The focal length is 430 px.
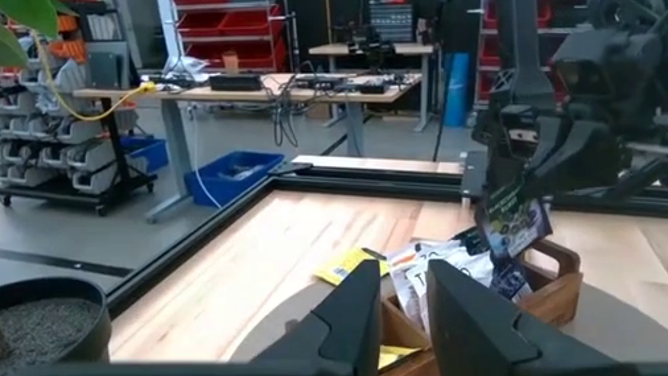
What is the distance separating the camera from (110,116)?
278.7 cm

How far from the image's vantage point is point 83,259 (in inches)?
91.57

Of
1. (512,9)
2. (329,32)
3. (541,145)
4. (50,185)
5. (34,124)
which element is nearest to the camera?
(541,145)

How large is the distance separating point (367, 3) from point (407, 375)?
456.7cm

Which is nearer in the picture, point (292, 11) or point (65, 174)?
point (65, 174)

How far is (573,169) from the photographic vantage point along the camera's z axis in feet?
1.082

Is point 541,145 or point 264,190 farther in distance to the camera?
point 264,190

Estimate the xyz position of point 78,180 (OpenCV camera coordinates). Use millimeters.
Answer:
(-1584, -46, 2779)

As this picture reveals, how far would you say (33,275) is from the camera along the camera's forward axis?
87.22 inches

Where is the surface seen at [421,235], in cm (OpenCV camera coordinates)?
(11.2, 6.0, 53.3)

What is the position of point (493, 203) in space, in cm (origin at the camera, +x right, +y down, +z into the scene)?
(12.9, 1.3, 33.6)

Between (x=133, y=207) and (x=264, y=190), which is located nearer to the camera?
(x=264, y=190)

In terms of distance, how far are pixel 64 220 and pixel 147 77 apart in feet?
3.553

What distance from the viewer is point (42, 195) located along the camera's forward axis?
9.451ft

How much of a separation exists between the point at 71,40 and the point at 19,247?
119.7cm

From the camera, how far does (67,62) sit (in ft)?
8.149

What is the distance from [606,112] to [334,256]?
1.022 feet

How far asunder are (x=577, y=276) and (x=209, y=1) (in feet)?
16.074

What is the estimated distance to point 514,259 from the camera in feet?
1.158

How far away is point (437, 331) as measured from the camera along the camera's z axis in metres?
0.091

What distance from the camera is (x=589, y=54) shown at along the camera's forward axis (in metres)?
0.319

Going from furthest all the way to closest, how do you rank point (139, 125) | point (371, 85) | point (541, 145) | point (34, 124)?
point (139, 125) → point (34, 124) → point (371, 85) → point (541, 145)

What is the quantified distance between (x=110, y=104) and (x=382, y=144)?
192.5 centimetres
